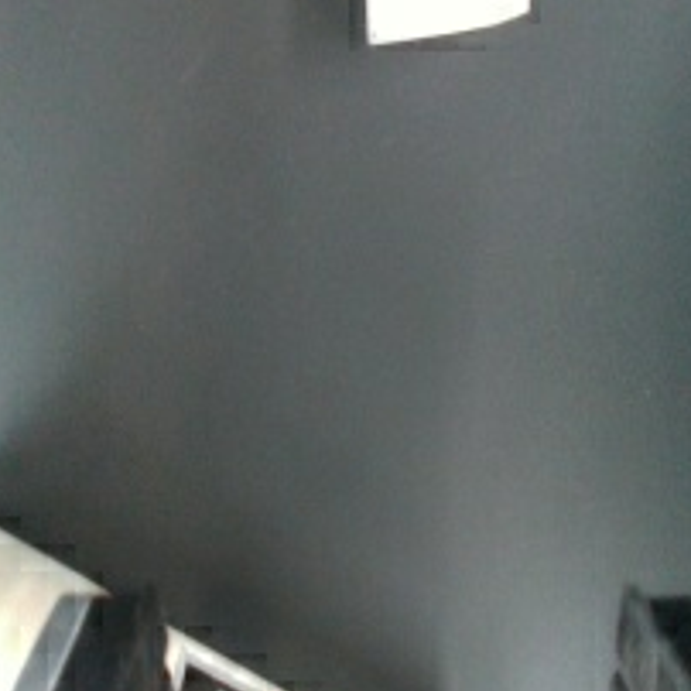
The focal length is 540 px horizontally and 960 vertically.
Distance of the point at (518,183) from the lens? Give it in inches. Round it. The depth is 6 inches.
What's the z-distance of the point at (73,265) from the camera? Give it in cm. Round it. Roughly 14 centimeters from the viewpoint.
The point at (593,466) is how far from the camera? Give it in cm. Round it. 15 centimeters or so.
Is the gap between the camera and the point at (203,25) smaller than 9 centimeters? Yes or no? no
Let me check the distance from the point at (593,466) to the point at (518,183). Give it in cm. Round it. Somewhere around 5 centimeters.
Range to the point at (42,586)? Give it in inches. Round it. Somewhere near 6 inches.
